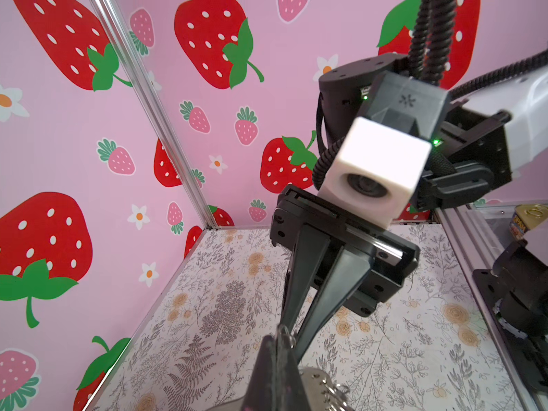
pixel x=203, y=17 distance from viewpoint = 0.523 metres.
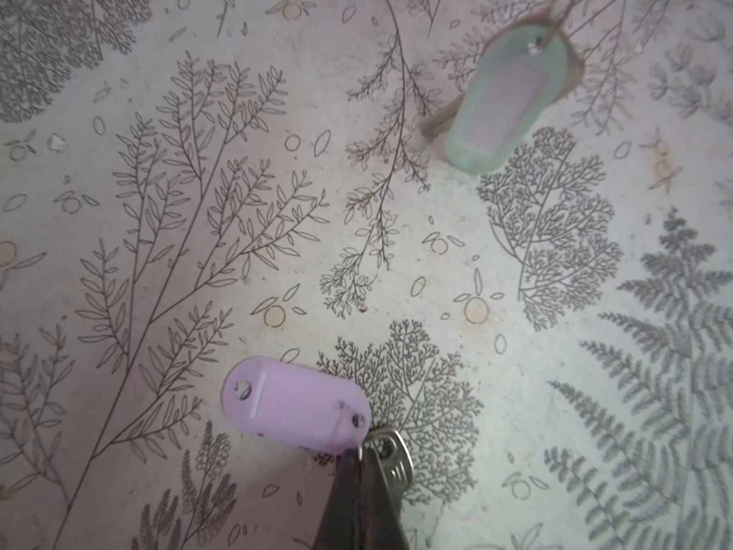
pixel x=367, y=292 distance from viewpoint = 0.111 metres.
